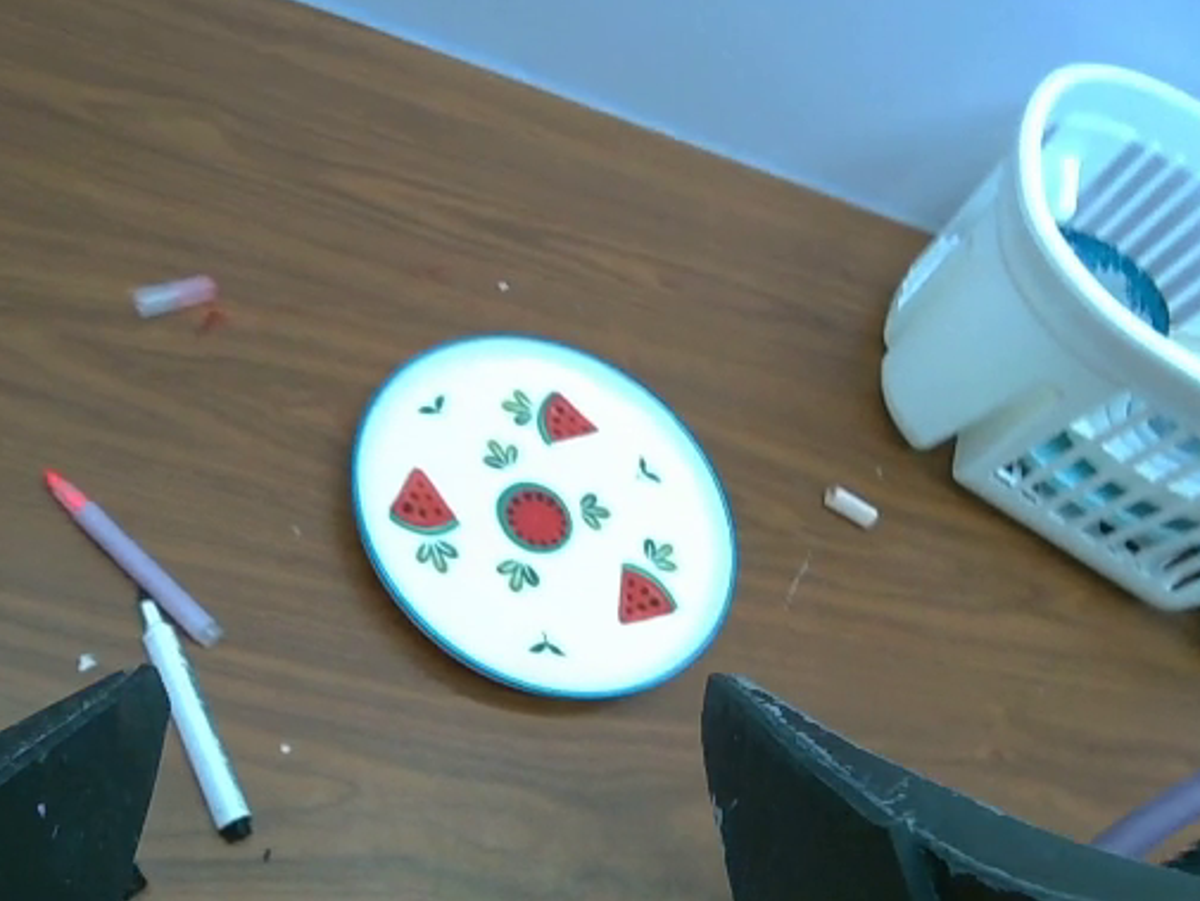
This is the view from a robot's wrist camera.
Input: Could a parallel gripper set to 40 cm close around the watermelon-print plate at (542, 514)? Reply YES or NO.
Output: YES
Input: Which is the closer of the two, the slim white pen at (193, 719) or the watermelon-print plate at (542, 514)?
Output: the slim white pen
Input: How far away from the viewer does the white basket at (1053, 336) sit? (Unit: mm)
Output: about 486 mm
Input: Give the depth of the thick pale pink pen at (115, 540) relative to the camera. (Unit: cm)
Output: about 39 cm
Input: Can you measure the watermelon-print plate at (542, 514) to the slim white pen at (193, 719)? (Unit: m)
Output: about 0.20 m
